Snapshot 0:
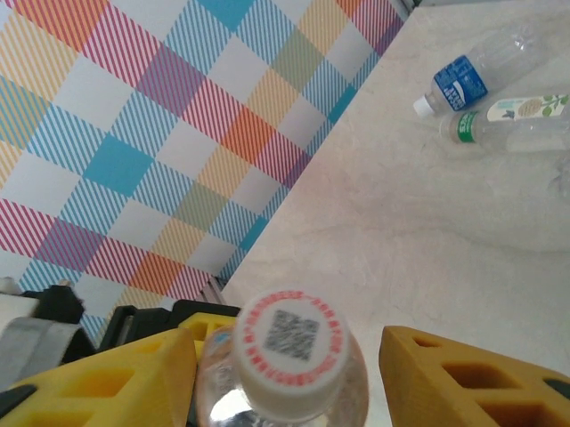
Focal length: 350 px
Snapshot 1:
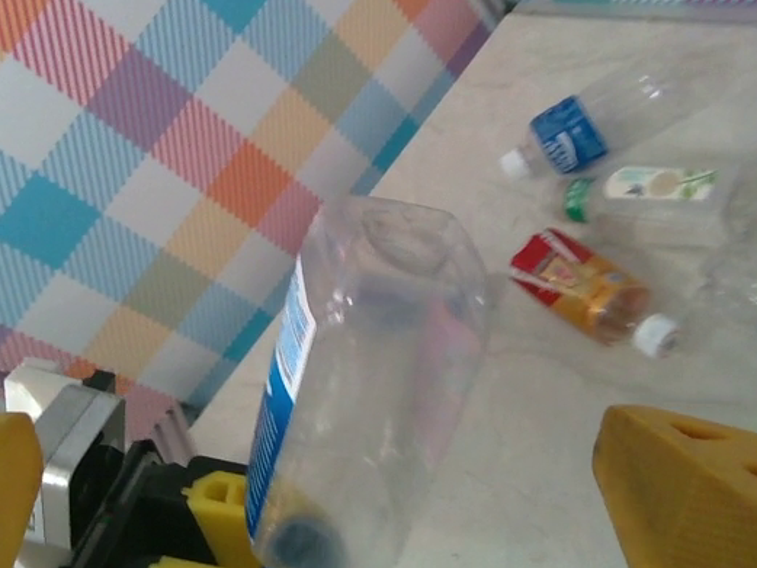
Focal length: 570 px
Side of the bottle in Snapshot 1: right.
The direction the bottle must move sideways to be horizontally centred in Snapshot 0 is left.
